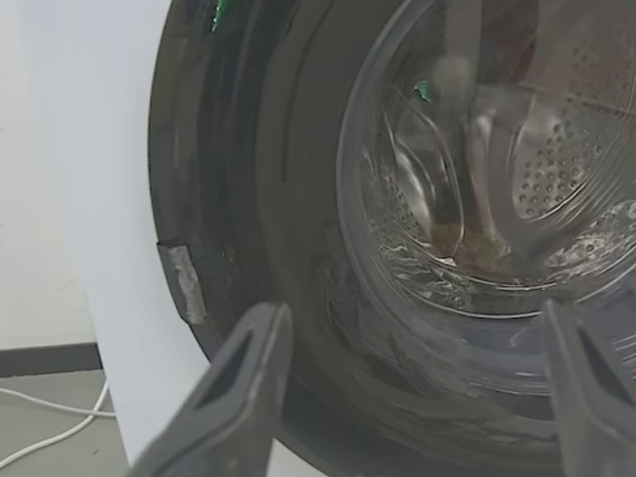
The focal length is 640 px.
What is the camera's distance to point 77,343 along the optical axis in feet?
3.762

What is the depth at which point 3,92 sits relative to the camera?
3.230 ft

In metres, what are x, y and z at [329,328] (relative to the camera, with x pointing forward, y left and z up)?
(0.402, -0.007, -0.056)

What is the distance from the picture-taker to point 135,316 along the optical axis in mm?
421

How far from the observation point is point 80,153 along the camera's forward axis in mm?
381

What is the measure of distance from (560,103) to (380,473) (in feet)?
0.904

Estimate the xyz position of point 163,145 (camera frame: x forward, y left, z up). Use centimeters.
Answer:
(35.5, 7.8, 4.7)

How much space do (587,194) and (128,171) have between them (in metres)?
0.297

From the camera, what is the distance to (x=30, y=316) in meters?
1.134

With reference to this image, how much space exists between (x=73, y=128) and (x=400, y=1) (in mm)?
187

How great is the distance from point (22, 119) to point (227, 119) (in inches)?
29.15

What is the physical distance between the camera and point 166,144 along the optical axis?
35.4cm

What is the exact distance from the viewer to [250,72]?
0.344 meters

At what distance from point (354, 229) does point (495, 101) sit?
12.2cm

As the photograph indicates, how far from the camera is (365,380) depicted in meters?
0.413

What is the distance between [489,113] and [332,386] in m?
0.202

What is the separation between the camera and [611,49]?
38.1 centimetres

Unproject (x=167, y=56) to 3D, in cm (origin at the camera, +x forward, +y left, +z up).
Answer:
(34.0, 7.2, 8.9)
